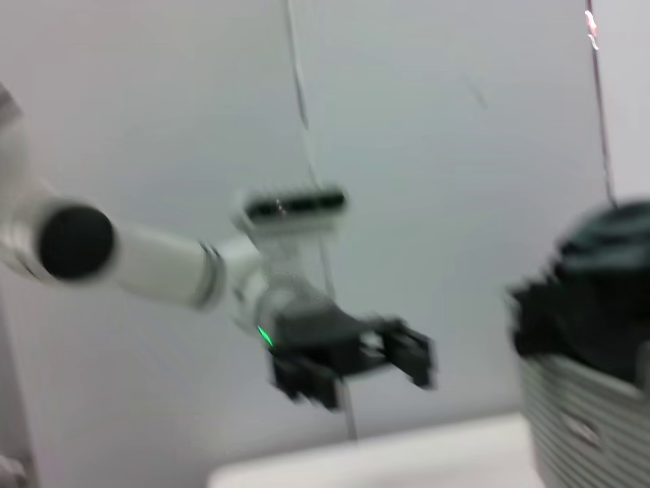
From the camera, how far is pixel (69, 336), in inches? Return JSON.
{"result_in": 29.7}
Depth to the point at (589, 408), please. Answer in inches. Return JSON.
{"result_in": 19.0}
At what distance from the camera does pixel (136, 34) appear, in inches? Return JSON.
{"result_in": 29.1}
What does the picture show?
A blurry view of a white robot arm with a dark gripper near a grey ribbed container filled with dark material.
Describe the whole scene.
A white robot arm with a dark two-fingered gripper reaches in from the left in front of a pale panelled wall. At the right edge is a grey ribbed container with dark material on top, and a white surface lies below. The image is blurry and tilted.
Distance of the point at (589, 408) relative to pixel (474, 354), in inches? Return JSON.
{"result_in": 12.7}
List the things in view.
Robot arm, gripper, camera-like sensor, ribbed container, dark material, white surface, pale wall
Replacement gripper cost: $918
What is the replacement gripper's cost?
$918
